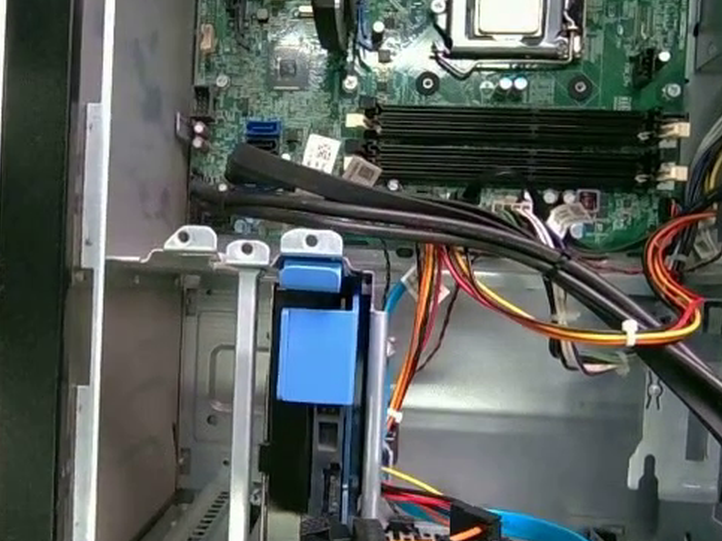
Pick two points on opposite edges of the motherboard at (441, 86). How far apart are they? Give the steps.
Physical size ≈ 24.7 cm
Endpoints: (194, 76), (682, 97)
Apparent size = √((682 − 194)² + (97 − 76)²) = 488 px
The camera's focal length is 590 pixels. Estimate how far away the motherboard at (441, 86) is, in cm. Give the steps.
Depth = focal length × physical size ÷ apparent size = 590 × 24.7 ÷ 488 = 29.9 cm
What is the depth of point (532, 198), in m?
0.287
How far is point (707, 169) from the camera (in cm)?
28.0
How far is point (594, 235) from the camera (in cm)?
29.5
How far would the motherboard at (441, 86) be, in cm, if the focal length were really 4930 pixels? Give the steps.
Depth = focal length × physical size ÷ apparent size = 4930 × 24.7 ÷ 488 = 249.5 cm
